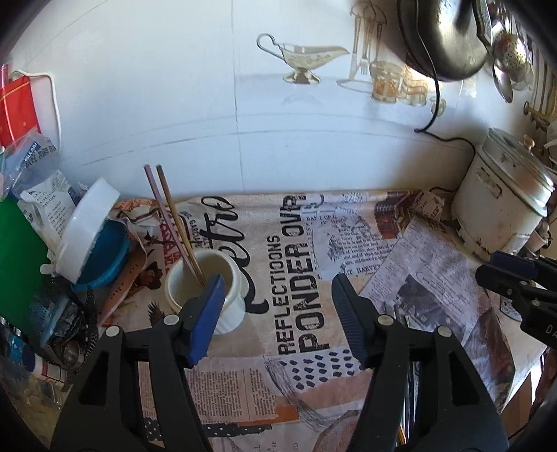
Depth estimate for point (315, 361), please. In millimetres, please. Approx. 239 millimetres
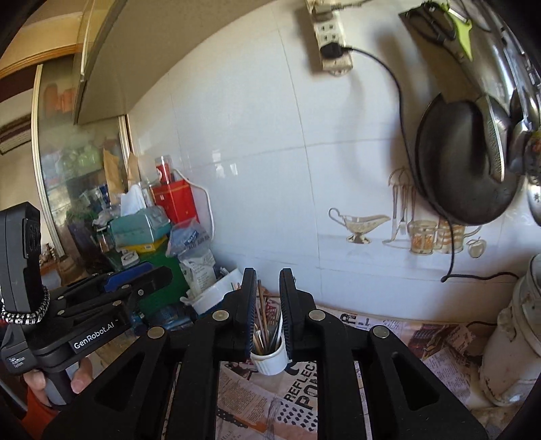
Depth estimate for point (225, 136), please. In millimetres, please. Approx. 511 millimetres
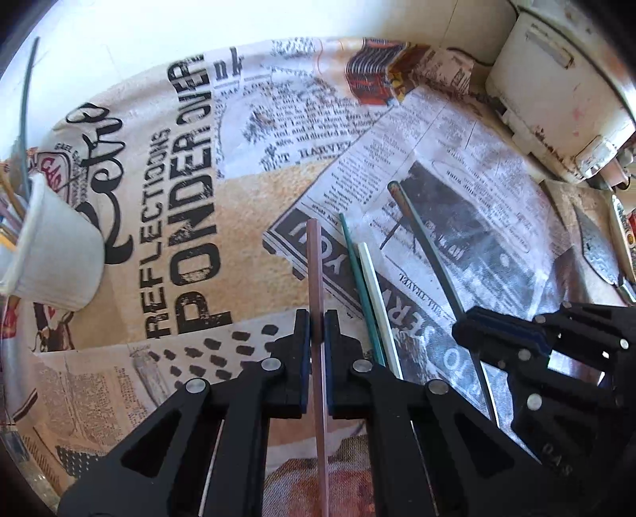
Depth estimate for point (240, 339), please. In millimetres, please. Approx. 141 millimetres
